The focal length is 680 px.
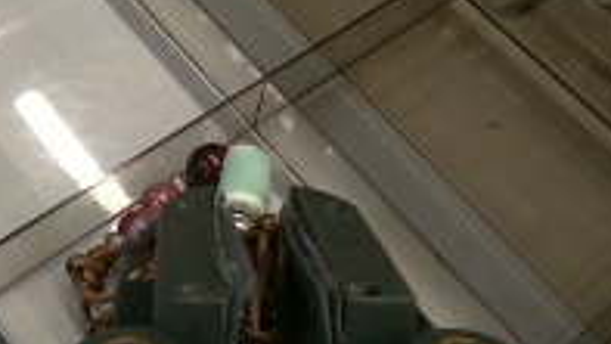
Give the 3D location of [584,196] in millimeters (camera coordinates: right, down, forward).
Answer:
(59, 6, 155)

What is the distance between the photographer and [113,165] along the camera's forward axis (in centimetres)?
13.5

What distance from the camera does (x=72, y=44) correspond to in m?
0.15

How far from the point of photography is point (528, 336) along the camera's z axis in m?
0.14

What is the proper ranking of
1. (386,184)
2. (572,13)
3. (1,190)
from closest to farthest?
(572,13), (1,190), (386,184)

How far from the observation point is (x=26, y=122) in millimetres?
135

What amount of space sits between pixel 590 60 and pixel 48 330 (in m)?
0.10

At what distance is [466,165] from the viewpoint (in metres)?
0.15

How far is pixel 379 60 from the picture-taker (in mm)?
160

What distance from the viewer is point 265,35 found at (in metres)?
0.16

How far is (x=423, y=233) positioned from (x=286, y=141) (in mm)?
34

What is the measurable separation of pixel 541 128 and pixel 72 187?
104mm

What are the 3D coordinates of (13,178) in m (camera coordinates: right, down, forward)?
(-0.058, 0.001, 0.128)

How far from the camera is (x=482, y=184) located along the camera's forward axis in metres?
0.15

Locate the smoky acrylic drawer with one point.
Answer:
(1, 116)

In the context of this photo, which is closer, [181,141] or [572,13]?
[572,13]

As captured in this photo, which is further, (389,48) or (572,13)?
(389,48)
